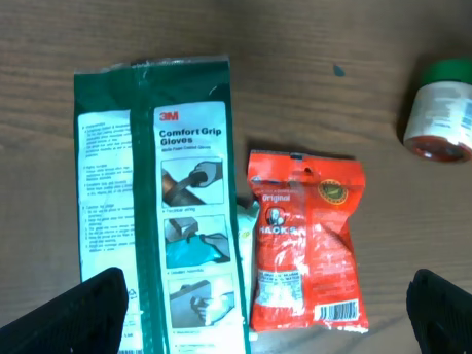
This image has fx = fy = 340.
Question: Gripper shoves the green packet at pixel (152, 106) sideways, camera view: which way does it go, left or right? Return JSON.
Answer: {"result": "left"}

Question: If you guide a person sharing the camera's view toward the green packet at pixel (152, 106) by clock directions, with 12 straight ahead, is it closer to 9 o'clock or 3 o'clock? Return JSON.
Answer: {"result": "9 o'clock"}

